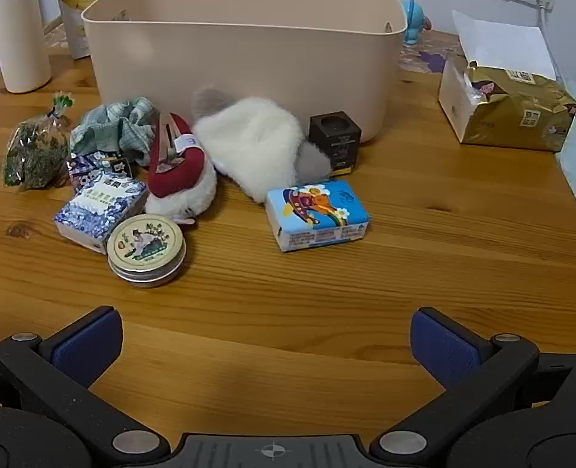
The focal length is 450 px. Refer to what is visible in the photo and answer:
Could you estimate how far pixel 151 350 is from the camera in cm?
26.0

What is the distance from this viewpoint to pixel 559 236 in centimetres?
35.1

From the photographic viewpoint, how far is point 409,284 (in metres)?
0.308

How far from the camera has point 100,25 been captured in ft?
1.081

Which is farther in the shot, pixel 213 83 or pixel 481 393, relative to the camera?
pixel 213 83

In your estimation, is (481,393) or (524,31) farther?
(524,31)

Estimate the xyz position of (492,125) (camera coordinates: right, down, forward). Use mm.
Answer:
(211, -108, 421)

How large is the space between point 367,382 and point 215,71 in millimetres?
266

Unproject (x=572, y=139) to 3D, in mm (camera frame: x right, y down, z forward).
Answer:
(346, -108, 460)

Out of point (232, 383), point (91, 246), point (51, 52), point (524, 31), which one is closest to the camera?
point (232, 383)

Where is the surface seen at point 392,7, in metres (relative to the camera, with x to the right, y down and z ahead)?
(0.111, -0.233, 0.418)

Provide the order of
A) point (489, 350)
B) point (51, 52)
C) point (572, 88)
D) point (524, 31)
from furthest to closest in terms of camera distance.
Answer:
point (51, 52), point (572, 88), point (524, 31), point (489, 350)

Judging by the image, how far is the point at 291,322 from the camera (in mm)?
281

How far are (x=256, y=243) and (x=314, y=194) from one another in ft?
0.186

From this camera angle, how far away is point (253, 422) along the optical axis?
9.17 inches

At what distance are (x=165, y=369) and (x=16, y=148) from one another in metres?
0.236

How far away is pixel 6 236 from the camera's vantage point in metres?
0.313

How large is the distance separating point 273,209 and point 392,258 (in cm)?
9.3

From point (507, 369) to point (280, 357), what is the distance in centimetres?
19.7

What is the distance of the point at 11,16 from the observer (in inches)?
15.83

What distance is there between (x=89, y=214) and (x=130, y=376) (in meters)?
0.127

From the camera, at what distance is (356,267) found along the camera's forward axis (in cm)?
31.7

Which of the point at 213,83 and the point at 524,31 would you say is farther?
the point at 524,31
